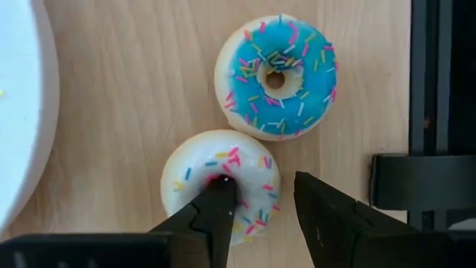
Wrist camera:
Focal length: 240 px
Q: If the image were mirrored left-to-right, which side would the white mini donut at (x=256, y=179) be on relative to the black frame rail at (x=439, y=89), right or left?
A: Right.
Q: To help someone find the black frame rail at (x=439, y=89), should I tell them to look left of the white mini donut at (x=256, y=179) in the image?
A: No.
